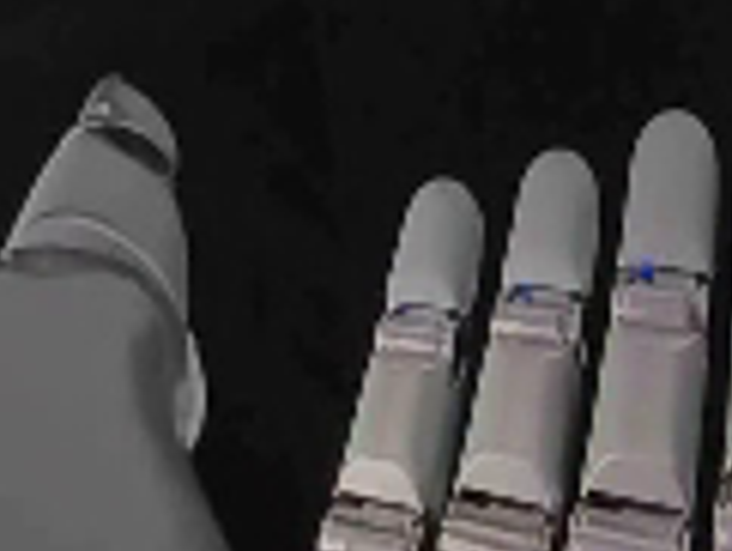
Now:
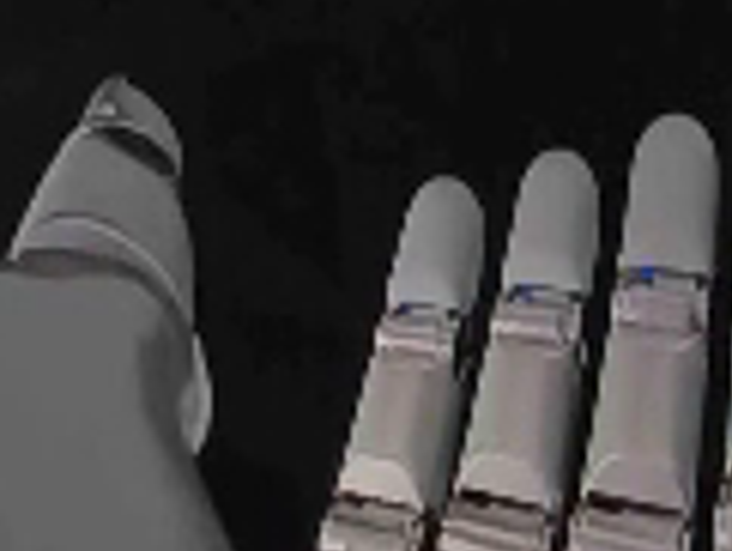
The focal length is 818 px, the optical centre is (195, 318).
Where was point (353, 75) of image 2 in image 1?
[356, 37]
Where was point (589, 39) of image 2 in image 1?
[590, 7]
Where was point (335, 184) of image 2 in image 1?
[336, 143]
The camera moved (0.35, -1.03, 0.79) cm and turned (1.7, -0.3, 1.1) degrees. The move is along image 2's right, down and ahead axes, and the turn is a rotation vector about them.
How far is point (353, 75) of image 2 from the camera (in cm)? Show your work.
Same point in image 1: (356, 37)
Lens distortion: too large to triangulate
Estimated depth ≈ 63.8 cm
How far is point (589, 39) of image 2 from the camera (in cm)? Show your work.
Same point in image 1: (590, 7)
Lens distortion: too large to triangulate
Estimated depth ≈ 53.4 cm
